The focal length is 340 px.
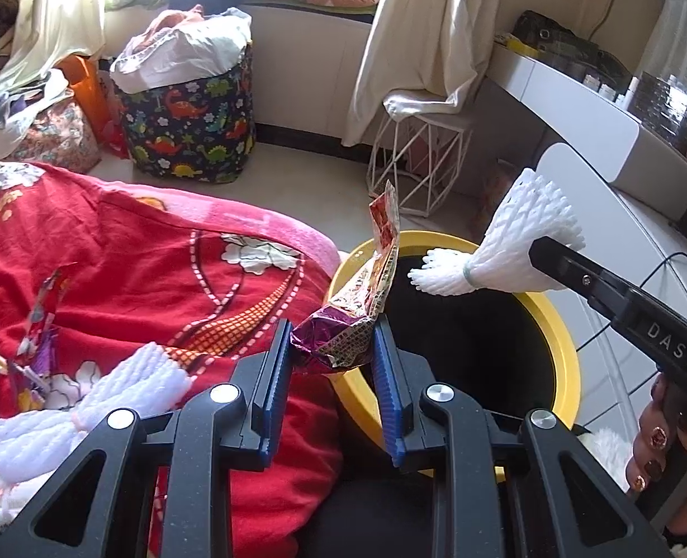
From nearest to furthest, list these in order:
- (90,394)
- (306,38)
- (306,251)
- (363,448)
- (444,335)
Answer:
(90,394)
(363,448)
(306,251)
(444,335)
(306,38)

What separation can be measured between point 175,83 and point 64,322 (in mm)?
932

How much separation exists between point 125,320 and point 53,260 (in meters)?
0.113

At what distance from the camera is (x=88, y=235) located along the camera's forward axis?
27.1 centimetres

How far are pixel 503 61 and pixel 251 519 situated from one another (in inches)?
52.30

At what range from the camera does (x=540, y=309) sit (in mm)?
346

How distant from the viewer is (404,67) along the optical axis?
3.545ft

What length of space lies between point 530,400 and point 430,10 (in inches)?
47.43

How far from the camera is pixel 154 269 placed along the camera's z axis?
280mm

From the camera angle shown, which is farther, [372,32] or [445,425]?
[372,32]

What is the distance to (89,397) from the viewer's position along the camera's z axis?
161 mm

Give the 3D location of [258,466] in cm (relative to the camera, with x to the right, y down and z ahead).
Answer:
(-1.9, 4.5, 7.1)

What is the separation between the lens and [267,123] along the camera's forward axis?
139.7 cm

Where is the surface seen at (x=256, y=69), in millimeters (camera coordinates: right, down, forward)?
(-358, -863, 1204)

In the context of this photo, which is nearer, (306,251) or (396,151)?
(306,251)

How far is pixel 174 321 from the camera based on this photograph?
253mm

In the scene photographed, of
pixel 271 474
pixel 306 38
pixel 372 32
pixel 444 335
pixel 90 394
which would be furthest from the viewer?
pixel 306 38

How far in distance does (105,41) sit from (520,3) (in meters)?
1.846

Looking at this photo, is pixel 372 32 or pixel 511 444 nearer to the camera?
pixel 511 444

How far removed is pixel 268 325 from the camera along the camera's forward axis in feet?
0.915

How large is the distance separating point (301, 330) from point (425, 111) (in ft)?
3.630

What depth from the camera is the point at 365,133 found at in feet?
4.318

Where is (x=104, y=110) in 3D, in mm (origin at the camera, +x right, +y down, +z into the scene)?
(-1095, -750, 1155)
